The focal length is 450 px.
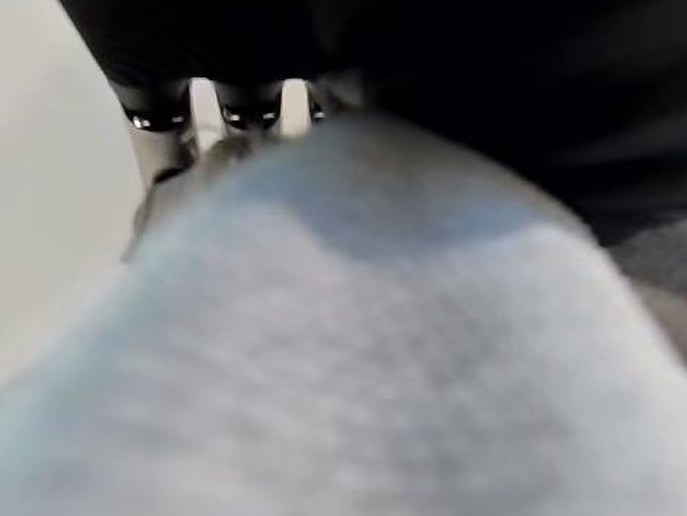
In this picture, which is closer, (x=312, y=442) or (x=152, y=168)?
(x=312, y=442)

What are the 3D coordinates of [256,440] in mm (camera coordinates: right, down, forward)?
(-14, 30, 71)

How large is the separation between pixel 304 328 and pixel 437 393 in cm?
2.4

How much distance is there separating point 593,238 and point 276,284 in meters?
0.054

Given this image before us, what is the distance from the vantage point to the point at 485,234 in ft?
0.241

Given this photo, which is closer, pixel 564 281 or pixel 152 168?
pixel 564 281

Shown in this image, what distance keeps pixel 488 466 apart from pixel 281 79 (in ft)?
0.238

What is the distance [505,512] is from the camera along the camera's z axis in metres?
0.068

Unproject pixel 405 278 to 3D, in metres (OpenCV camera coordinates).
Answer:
(0.009, 0.003, 0.068)

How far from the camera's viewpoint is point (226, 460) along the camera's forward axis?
0.227ft

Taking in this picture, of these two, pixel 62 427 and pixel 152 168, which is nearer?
pixel 62 427

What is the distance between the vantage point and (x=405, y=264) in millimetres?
70

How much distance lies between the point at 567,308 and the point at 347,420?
39 millimetres

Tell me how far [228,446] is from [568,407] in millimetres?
52

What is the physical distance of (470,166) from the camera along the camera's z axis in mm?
78

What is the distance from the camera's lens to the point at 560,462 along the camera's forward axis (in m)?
0.063

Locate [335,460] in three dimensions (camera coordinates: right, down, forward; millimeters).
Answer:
(-1, 33, 71)

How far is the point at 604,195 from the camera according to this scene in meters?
0.071

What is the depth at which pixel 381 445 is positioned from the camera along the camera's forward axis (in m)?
0.073

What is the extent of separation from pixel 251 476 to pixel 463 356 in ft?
0.127

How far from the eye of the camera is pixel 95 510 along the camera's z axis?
58 millimetres
